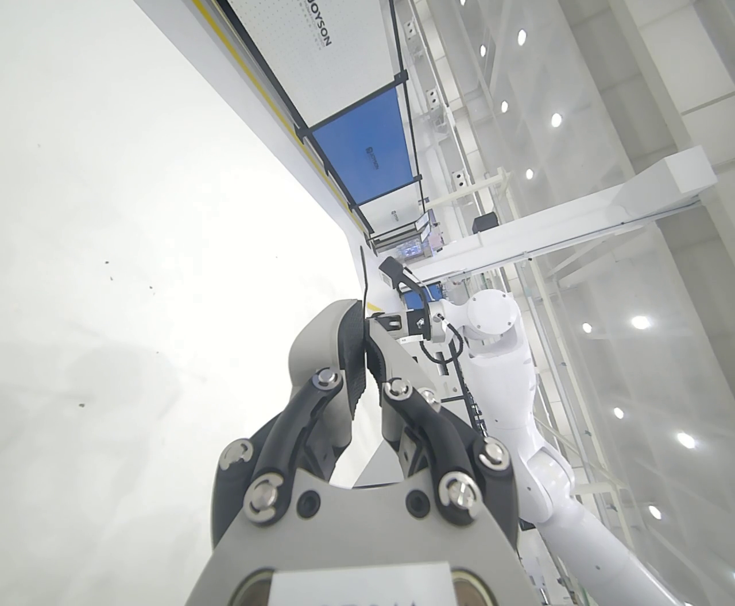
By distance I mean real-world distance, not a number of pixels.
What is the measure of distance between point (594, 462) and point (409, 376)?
231.96 inches

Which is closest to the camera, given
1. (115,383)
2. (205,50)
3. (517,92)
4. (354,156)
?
(115,383)

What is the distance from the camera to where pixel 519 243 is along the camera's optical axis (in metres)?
3.21

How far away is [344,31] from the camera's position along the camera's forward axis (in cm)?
166.8

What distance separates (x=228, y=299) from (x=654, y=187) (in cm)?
383.1

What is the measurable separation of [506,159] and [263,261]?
526.2 cm

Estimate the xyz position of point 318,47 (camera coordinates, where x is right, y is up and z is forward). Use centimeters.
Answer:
(-30.3, 186.4, 173.1)

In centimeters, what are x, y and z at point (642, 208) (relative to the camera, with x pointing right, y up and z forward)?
(284.4, 115.0, 254.5)

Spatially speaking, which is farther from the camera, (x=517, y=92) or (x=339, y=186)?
(x=517, y=92)

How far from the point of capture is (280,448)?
2.82 inches

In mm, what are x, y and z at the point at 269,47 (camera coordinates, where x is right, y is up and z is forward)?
(-626, 1822, 1686)

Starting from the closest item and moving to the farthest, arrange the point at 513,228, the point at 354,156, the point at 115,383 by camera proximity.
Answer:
1. the point at 115,383
2. the point at 354,156
3. the point at 513,228

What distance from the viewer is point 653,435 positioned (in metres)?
3.16

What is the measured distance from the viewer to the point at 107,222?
17.8 centimetres

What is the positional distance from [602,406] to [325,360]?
5459 mm

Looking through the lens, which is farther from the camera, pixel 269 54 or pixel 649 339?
pixel 649 339

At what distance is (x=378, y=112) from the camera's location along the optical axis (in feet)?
7.32

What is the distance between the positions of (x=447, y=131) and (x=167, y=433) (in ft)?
17.18

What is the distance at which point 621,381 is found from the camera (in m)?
3.51

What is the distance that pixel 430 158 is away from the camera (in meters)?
4.25

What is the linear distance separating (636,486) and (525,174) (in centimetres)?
491.1

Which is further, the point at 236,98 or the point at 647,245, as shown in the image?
the point at 647,245

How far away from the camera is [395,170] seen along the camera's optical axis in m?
2.87
